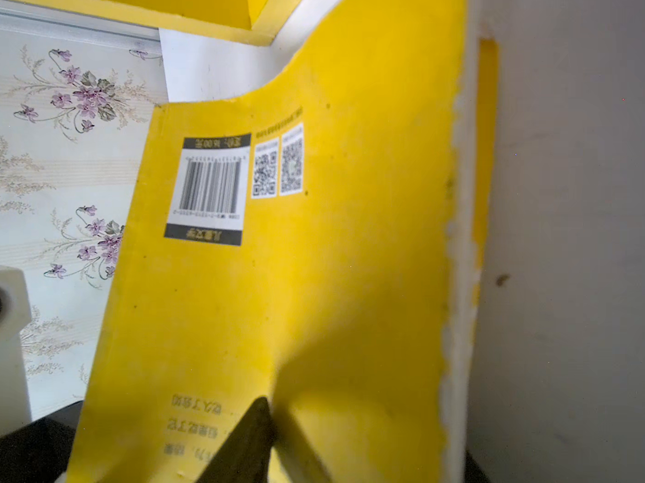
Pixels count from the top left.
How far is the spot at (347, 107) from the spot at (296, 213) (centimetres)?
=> About 3.0 centimetres apart.
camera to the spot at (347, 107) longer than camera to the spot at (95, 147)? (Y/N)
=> N
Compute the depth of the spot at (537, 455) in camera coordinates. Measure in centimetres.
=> Roughly 6.8 centimetres.
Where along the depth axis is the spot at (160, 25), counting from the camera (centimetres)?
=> About 13.3 centimetres from the camera.
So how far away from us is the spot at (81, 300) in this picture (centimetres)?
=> 51.4 centimetres, roughly.
